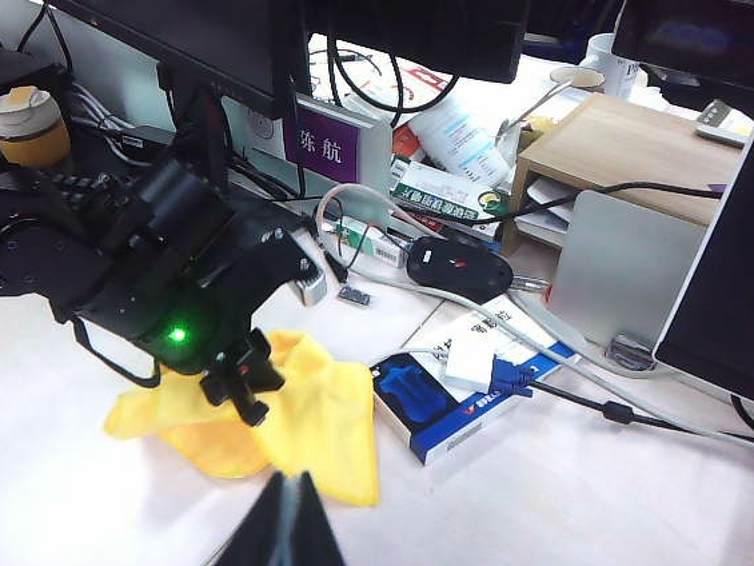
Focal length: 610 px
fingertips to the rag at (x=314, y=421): 0.418 meters
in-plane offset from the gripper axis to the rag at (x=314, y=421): left: 0.024 meters, down: 0.303 meters
